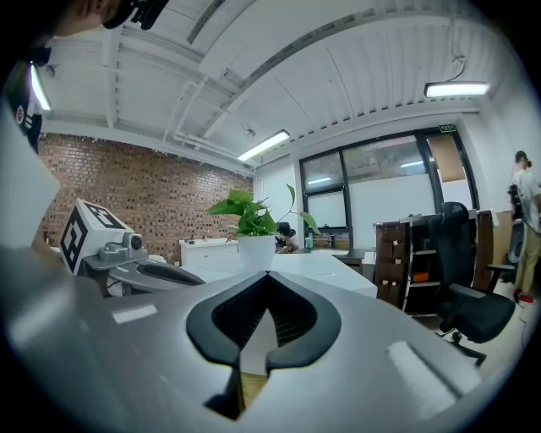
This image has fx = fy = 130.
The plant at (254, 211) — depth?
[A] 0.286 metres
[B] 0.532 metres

A

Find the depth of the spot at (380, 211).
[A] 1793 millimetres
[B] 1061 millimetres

A

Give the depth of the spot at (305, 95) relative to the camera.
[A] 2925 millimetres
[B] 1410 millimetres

B

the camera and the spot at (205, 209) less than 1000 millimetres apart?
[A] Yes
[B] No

B

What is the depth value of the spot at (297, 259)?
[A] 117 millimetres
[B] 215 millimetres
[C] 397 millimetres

C

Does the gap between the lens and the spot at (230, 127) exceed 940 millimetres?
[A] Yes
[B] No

A

